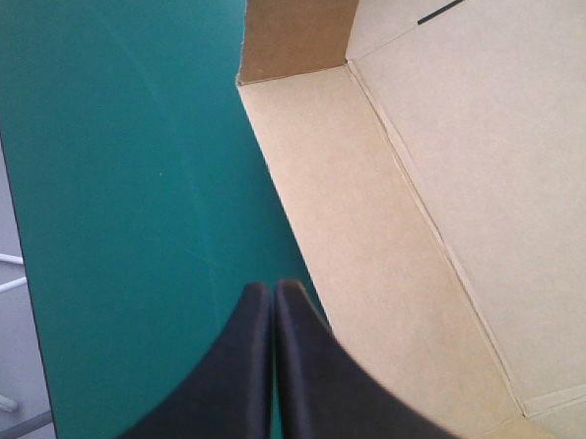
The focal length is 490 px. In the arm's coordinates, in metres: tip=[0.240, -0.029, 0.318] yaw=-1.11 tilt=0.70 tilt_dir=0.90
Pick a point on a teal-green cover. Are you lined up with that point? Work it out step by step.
Teal-green cover: at (149, 212)
Spot straight below the gripper: (384, 316)
Gap right in the picture: about -0.210 m
Gap up in the picture: about 0.100 m
Picture right, in the arm's axes = (cos(yaw), sin(yaw)) = (cos(-1.11), sin(-1.11)) = (0.445, -0.896)
Picture up, in the arm's axes = (-sin(yaw), cos(yaw)) = (0.896, 0.445)
Move = gap right * picture right + gap up * picture up = -0.210 * (0.445, -0.896) + 0.100 * (0.896, 0.445) = (-0.004, 0.233) m
Target = tip + move = (0.240, -0.029) + (-0.004, 0.233) = (0.236, 0.204) m
Length of the move = sqrt((-0.004)^2 + 0.233^2) = 0.233 m
Lined up (within 0.02 m)? 0.233 >= 0.02, so no
